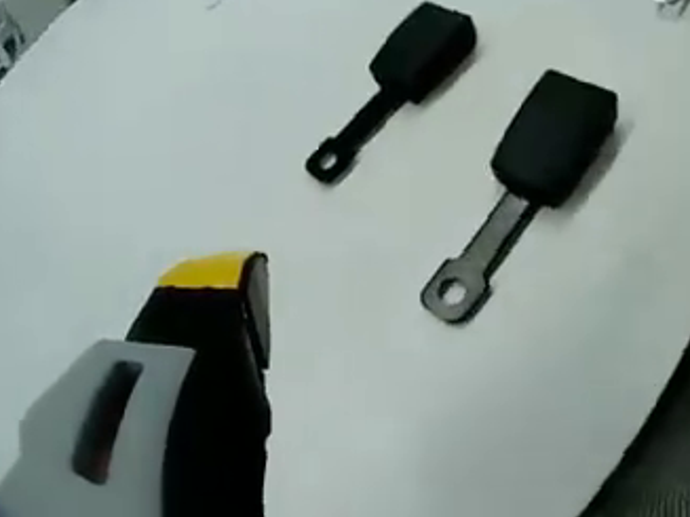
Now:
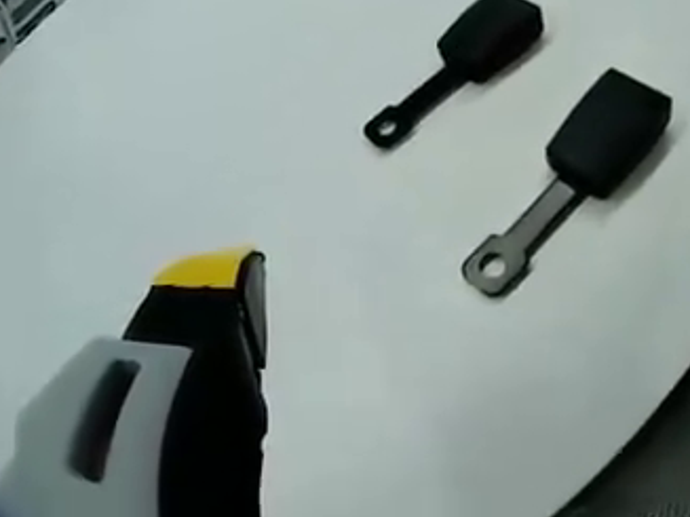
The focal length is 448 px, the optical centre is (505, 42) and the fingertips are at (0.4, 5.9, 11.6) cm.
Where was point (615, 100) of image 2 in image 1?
[556, 102]
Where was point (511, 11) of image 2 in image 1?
[442, 24]
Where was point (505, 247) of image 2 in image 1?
[462, 271]
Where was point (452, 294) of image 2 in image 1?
[413, 325]
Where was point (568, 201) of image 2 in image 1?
[522, 214]
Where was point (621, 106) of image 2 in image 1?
[564, 108]
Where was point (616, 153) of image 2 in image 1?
[564, 158]
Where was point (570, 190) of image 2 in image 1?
[523, 203]
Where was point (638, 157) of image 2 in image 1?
[588, 159]
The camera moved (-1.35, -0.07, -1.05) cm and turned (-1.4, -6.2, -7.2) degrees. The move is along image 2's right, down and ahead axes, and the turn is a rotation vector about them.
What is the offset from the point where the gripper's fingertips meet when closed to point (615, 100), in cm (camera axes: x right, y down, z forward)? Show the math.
Same point in image 1: (556, 102)
Lens distortion: too large to triangulate
Depth ≈ 25.8 cm
Right of the camera ≈ 6.5 cm
Down from the camera ≈ 3.4 cm
Offset = (right, down, depth) − fingertips = (6.5, 3.4, 25.8) − (0.4, 5.9, 11.6) = (6.1, -2.5, 14.2) cm
If I closed now, would that point be between the fingertips? no
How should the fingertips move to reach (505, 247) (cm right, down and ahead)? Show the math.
Same point in image 1: (462, 271)
Lens distortion: too large to triangulate
Depth ≈ 21.9 cm
Right of the camera ≈ 0.0 cm
Down from the camera ≈ 10.8 cm
Offset = (right, down, depth) − fingertips = (0.0, 10.8, 21.9) − (0.4, 5.9, 11.6) = (-0.4, 4.9, 10.3) cm
If I closed now, would that point be between the fingertips? no
